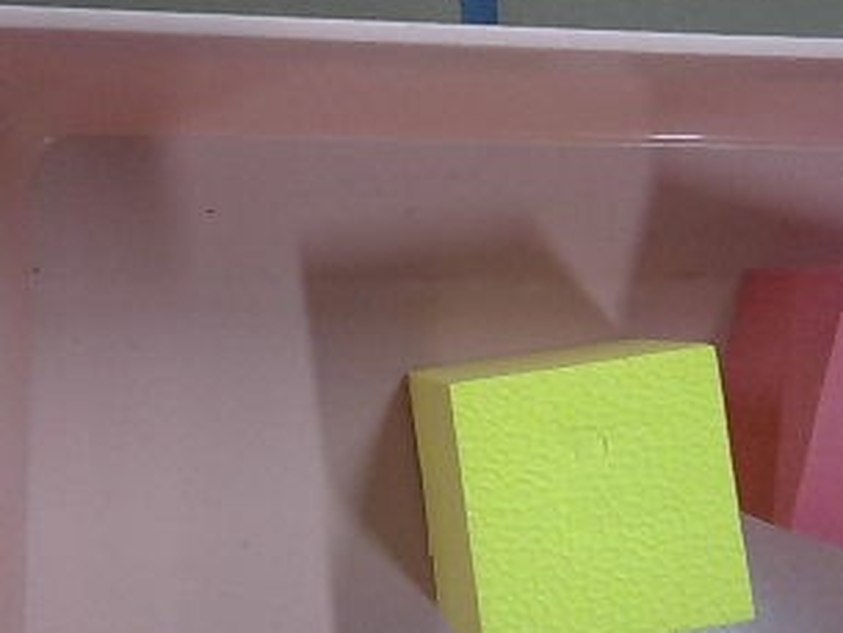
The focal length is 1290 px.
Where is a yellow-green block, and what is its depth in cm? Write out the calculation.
Position in the image: (581, 490)
Endpoints: (429, 523), (733, 478)
Size in the image = sqrt((733 - 429)**2 + (523 - 478)**2) = 307 px
Actual size ~ 7.3 cm
Distance from the camera = focal length * actual size / size in the image = 1290 * 7.3 / 307 = 30.7 cm
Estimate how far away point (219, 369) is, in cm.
32.9
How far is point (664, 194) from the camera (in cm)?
35.4
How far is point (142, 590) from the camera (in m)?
0.322
